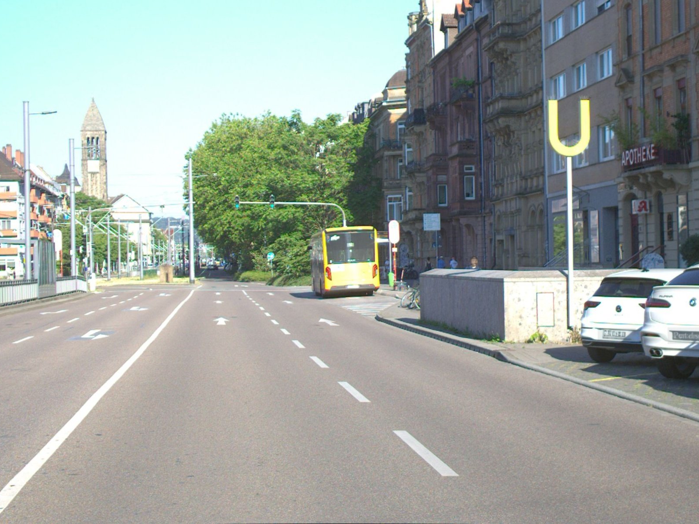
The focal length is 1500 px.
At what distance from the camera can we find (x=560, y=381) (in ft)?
65.4

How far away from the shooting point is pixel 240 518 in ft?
29.3

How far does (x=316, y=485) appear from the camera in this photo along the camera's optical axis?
33.6 feet

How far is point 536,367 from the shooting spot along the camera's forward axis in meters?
22.8

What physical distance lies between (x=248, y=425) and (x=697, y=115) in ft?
132

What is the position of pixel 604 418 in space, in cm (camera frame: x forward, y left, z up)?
(1517, -258, -157)

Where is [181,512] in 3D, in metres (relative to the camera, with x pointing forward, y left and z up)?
(9.16, 1.03, -1.52)

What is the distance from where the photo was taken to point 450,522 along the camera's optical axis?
893cm

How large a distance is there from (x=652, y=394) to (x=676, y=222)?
3919 cm

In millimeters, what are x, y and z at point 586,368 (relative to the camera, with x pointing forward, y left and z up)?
(22273, -3519, -1567)

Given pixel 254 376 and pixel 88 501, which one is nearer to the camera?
pixel 88 501

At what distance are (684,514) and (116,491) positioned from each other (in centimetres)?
368

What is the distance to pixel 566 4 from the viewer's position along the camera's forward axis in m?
71.9

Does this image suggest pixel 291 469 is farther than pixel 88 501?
Yes

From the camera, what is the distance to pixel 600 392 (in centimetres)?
1823

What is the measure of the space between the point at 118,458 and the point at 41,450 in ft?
2.79

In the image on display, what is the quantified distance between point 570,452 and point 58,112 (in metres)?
56.5

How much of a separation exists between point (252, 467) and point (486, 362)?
13.3 metres

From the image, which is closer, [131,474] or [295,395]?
[131,474]

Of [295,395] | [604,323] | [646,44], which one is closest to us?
[295,395]

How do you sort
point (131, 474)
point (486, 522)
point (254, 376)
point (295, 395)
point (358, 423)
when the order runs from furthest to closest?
1. point (254, 376)
2. point (295, 395)
3. point (358, 423)
4. point (131, 474)
5. point (486, 522)

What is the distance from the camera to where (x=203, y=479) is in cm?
1068

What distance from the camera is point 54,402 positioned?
16969mm
